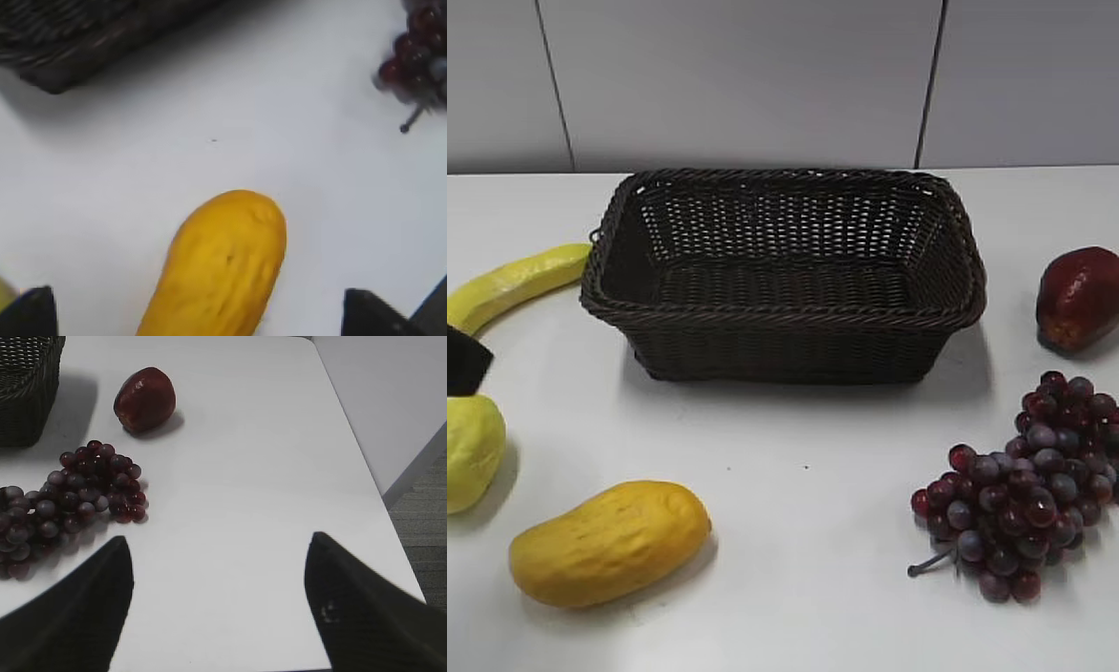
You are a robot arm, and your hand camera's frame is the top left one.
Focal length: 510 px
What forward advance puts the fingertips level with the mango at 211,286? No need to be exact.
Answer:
0.12 metres.
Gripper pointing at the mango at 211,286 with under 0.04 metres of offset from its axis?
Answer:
No.
